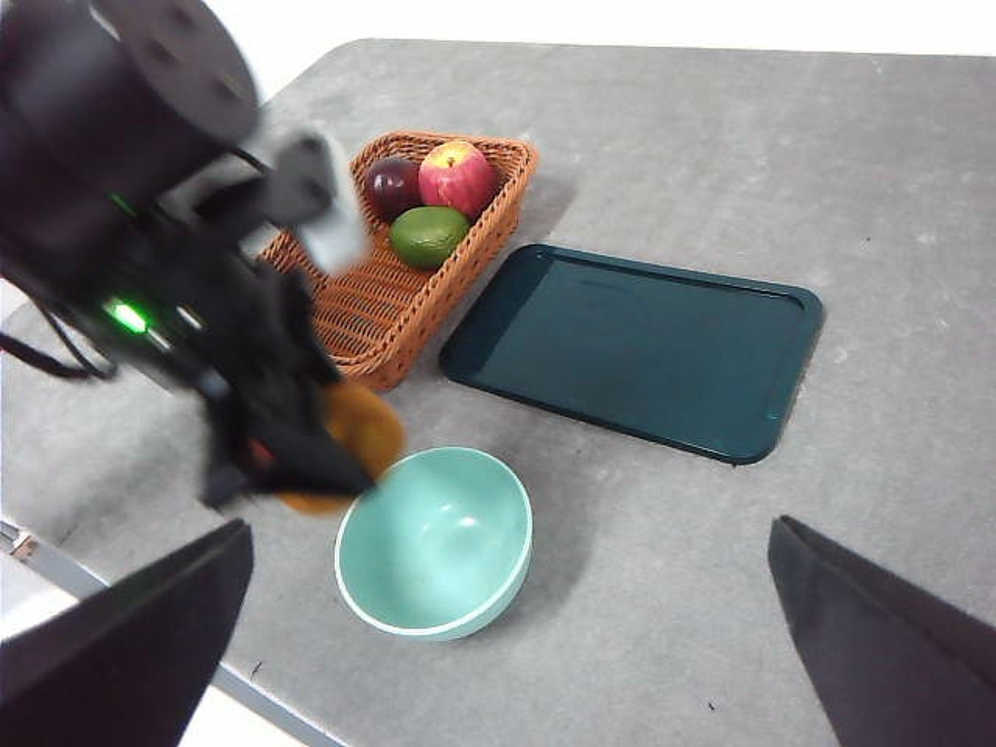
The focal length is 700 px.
fingertips nearer the bowl at pixel (434, 537) or the plate at pixel (631, 352): bowl
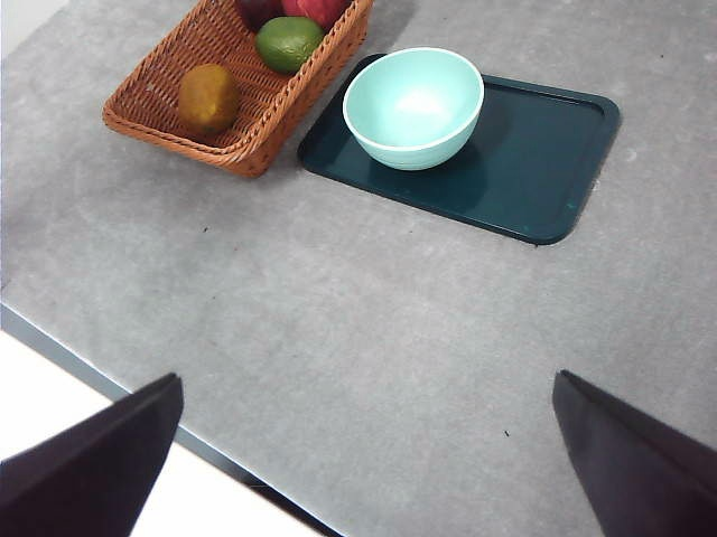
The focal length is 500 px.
fingertips nearer the plate at pixel (538, 157) or the yellowish fruit at pixel (210, 97): plate
